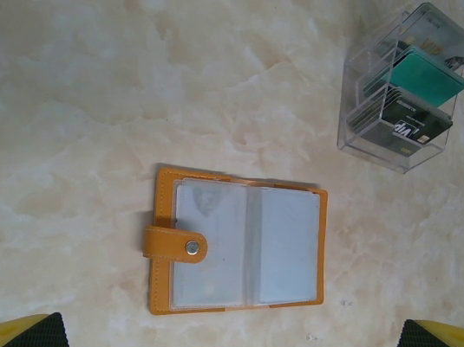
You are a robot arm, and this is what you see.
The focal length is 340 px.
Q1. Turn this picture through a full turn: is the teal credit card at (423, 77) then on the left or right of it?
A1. Right.

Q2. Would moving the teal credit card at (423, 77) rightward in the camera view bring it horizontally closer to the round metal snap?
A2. No.

